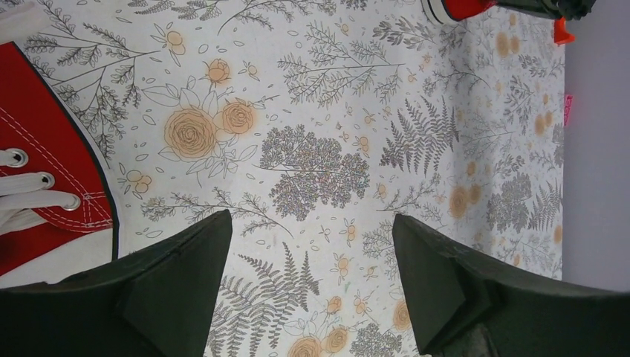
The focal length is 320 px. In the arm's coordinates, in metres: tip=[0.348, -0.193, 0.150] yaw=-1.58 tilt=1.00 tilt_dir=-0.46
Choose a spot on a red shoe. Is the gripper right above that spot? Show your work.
Red shoe: pixel (58, 208)
Spot straight below the gripper: (219, 202)
Gap right in the image: about -0.102 m
Gap up in the image: about 0.003 m
Image right, in the arm's axes = (cos(yaw), sin(yaw)) = (cos(-1.58), sin(-1.58)) = (-0.009, -1.000)
Image up, in the arm's axes = (-sin(yaw), cos(yaw)) = (1.000, -0.009)
Move = gap right * image right + gap up * image up = -0.102 * (-0.009, -1.000) + 0.003 * (1.000, -0.009) = (0.004, 0.102) m
Goal = tip + move = (0.348, -0.193) + (0.004, 0.102) = (0.352, -0.091) m
Length of the move = sqrt(0.004^2 + 0.102^2) = 0.102 m
Lined up (within 0.02 m)? 0.102 >= 0.02, so no
